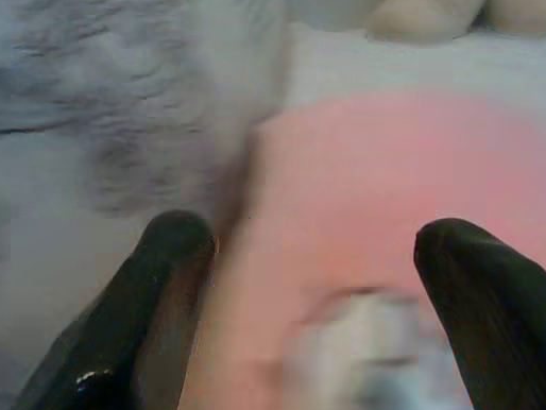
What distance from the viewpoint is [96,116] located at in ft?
0.74

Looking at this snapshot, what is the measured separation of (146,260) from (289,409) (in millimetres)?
99

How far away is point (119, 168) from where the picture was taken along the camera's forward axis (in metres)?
0.24

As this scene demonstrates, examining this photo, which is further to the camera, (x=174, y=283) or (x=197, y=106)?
(x=197, y=106)

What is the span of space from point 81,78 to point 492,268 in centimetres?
21.4

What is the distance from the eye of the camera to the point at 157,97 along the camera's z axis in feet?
0.91

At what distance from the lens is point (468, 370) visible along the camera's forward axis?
8.1cm

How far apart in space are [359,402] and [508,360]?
91 mm

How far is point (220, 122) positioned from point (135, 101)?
0.11 m

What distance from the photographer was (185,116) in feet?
1.00

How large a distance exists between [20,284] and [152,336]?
14.3cm

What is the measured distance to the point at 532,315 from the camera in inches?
2.52

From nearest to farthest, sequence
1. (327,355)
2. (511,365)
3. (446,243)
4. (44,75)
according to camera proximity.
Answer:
(511,365) → (446,243) → (327,355) → (44,75)

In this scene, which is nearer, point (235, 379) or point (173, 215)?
point (173, 215)

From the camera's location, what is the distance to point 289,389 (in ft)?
0.51

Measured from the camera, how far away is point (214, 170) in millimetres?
331

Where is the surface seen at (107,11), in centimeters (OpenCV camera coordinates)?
(-9.6, -11.3, 25.3)

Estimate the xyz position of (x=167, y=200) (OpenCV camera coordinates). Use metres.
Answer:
(-0.066, -0.003, 0.274)

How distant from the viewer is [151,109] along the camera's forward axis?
270mm

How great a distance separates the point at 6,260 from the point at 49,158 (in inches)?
1.96

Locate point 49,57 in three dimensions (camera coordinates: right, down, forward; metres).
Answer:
(-0.105, -0.069, 0.205)

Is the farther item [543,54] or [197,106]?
[543,54]

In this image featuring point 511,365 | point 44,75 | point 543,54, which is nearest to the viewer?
point 511,365
